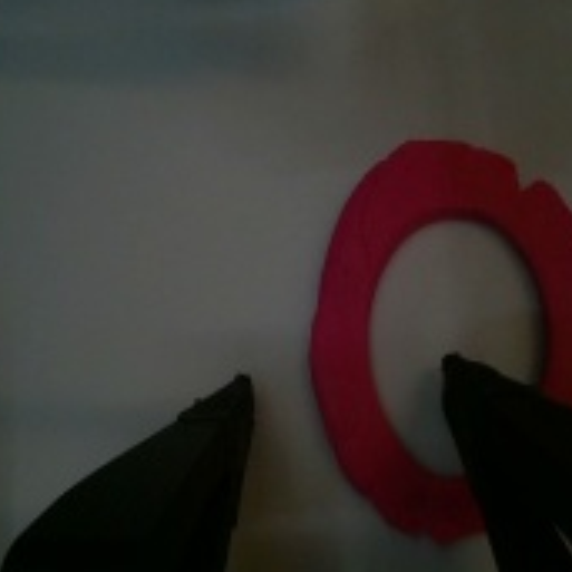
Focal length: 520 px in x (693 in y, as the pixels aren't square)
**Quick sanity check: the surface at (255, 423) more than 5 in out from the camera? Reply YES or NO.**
YES

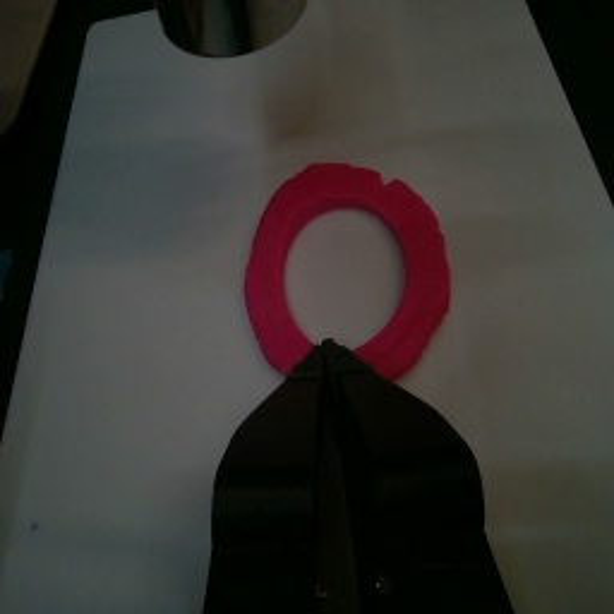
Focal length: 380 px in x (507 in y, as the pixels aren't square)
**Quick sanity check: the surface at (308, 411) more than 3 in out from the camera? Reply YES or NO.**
YES

